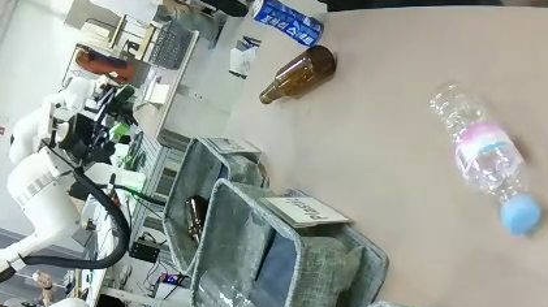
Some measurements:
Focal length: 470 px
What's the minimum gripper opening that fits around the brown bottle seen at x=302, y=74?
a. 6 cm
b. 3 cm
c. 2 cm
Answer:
a
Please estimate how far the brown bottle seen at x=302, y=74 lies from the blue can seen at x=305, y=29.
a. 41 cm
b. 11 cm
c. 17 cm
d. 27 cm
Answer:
b
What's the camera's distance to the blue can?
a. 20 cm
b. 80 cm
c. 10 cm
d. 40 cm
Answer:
b
